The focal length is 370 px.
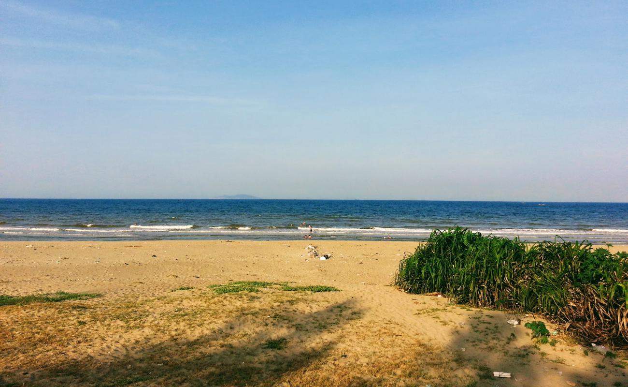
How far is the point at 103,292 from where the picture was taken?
38.9 ft

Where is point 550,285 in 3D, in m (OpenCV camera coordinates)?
(5.16, 2.01, 8.10)

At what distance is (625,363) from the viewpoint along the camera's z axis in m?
6.07

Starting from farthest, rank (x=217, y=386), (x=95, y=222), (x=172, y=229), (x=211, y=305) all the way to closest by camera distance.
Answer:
(x=95, y=222), (x=172, y=229), (x=211, y=305), (x=217, y=386)

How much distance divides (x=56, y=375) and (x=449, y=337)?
23.3 feet

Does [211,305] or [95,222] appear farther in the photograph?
[95,222]

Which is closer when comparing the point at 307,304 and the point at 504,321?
the point at 504,321

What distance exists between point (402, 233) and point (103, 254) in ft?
92.1

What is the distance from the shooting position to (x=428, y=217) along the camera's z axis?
6284cm

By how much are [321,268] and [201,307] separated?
8528 mm

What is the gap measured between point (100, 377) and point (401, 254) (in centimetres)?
1893

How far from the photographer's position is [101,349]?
6.95 m

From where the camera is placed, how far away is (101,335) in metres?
7.55

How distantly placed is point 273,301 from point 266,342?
2.58m

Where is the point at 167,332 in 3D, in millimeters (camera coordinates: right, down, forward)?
(-3100, 2926, 7859)

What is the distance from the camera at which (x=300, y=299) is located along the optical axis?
10305 mm

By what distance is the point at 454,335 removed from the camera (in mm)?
7781

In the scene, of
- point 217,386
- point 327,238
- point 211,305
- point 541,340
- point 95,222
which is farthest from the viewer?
point 95,222

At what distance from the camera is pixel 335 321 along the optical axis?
28.4ft

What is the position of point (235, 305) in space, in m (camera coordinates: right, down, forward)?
(-2.03, 2.89, 9.60)

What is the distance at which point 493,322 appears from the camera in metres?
8.16

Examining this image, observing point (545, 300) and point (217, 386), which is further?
point (545, 300)

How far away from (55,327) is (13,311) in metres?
1.87
